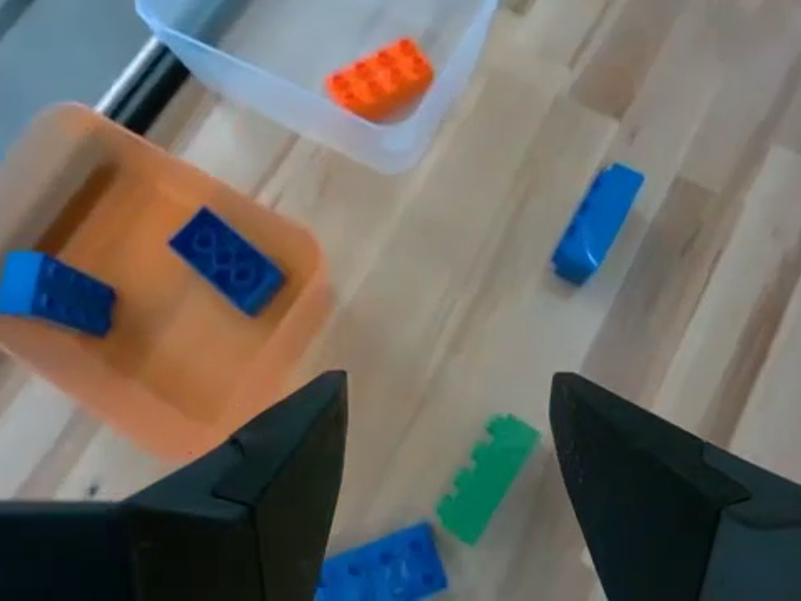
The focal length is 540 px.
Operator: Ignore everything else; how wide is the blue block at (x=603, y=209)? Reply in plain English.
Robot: The width of the blue block at (x=603, y=209) is 1.0 inches.
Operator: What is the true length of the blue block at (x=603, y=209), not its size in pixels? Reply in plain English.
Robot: Physically, the blue block at (x=603, y=209) is about 2.8 inches in length.
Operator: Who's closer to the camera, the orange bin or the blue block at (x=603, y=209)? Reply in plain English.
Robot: Between the orange bin and the blue block at (x=603, y=209), the one more in the foreground is the blue block.
